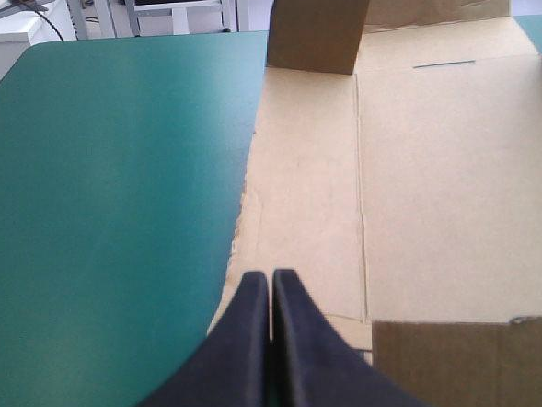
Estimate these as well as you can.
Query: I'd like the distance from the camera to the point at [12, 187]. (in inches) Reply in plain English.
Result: The distance between the lens and the point at [12, 187] is 17.0 inches.
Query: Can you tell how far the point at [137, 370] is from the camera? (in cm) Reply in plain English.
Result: The distance from the camera to the point at [137, 370] is 28.9 centimeters.
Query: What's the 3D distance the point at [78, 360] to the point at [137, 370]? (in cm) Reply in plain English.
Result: The estimated distance from the point at [137, 370] to the point at [78, 360] is 4.0 centimeters.
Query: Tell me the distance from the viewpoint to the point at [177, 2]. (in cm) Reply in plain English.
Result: The distance between the lens and the point at [177, 2] is 284.2 centimeters.
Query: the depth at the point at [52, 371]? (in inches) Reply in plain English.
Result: The point at [52, 371] lies at roughly 11.4 inches from the camera.
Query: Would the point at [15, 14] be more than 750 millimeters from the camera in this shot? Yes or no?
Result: Yes
